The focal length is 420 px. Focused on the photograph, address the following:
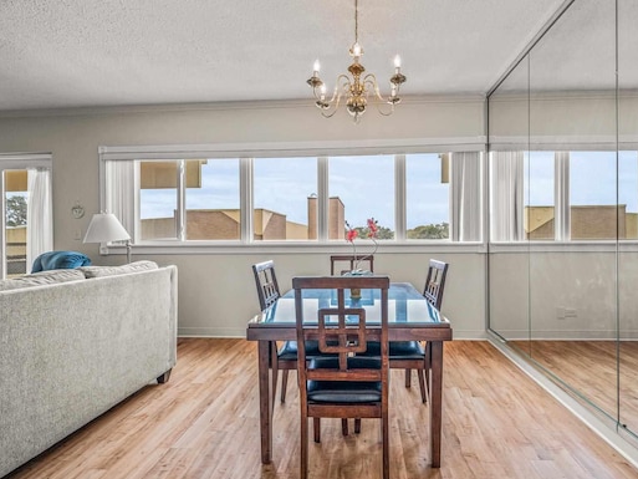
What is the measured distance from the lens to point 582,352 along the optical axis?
248 centimetres

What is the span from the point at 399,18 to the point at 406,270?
2503 mm

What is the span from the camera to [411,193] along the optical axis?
455 cm

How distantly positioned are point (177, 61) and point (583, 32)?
3.07 metres

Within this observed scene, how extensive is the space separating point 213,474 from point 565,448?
179cm

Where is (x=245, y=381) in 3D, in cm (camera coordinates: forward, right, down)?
(331, -56, 109)

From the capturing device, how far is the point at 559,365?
9.30 feet

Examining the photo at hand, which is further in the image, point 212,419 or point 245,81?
point 245,81

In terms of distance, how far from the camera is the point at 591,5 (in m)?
2.36

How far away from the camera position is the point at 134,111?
4.92 metres

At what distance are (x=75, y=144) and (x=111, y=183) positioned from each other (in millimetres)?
632

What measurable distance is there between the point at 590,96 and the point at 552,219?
85 centimetres

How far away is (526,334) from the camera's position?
335 cm

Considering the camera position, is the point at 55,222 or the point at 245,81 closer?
the point at 245,81

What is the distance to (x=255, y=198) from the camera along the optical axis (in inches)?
189

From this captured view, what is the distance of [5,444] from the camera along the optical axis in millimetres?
1960

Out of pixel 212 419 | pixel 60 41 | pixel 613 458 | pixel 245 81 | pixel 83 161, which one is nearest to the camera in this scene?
pixel 613 458

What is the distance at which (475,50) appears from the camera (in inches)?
132

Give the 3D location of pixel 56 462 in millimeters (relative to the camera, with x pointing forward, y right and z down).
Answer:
(2230, -1313, 1119)

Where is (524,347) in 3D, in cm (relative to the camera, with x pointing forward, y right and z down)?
(342, 170, 90)

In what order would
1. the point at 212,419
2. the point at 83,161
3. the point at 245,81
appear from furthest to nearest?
the point at 83,161 > the point at 245,81 > the point at 212,419

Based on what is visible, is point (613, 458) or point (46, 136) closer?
point (613, 458)

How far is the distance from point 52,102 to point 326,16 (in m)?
3.55
